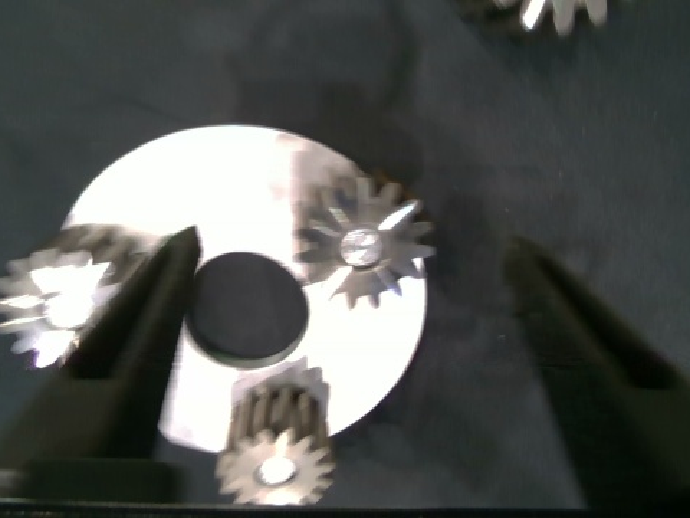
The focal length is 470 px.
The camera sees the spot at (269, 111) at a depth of fifteen centimetres.
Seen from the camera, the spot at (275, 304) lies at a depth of eighteen centimetres.
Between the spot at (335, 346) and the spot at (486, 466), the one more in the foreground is the spot at (335, 346).
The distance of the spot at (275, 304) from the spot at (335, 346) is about three centimetres.
